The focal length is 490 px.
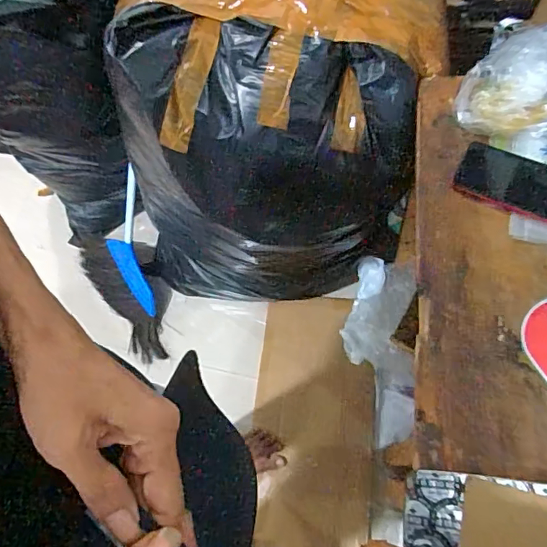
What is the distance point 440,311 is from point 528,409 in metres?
0.134

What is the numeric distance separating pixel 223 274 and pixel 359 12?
2.244 ft

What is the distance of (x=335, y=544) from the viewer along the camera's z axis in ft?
3.701

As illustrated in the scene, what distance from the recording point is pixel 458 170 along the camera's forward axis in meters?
0.627

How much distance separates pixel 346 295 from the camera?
1.319 m

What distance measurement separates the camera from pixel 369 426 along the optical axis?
120.7 cm

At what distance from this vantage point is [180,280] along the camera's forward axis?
133.5 centimetres

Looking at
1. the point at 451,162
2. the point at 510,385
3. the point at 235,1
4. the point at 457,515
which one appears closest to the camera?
the point at 457,515

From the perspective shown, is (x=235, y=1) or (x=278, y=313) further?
(x=278, y=313)

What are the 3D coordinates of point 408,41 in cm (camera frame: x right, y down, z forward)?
(19.2, -33.1, 67.6)

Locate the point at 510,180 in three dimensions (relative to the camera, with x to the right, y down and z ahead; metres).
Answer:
(0.301, -0.119, 0.610)

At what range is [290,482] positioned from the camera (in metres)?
1.216

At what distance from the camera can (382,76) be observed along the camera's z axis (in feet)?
2.150

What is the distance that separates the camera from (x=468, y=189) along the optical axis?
0.618 metres

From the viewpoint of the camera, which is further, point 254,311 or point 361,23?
point 254,311

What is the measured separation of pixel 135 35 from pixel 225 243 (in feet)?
1.329

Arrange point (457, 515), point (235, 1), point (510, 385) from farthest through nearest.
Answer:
point (235, 1) > point (510, 385) > point (457, 515)

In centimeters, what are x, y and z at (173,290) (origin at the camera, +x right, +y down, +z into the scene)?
(-29.2, 4.9, 142.5)

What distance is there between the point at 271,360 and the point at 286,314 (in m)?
0.130

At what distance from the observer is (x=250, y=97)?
2.291 feet

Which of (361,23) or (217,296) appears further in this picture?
(217,296)

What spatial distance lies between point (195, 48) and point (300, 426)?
3.047 ft

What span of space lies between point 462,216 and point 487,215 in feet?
0.101
